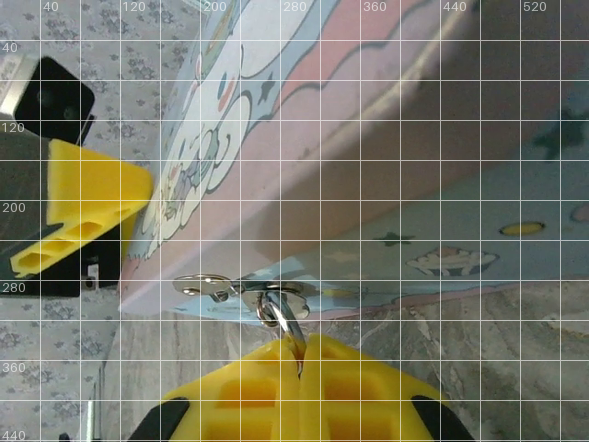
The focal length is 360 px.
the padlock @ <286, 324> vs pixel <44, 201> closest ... The padlock @ <286, 324>.
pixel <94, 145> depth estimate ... 63.9cm.
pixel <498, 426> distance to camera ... 8.3cm.
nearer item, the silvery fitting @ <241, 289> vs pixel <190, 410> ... Pixel <190, 410>.
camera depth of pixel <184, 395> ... 6.5cm.
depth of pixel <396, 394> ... 6.4cm.
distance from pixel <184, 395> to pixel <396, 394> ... 3.9cm.
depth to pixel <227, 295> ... 10.2cm.
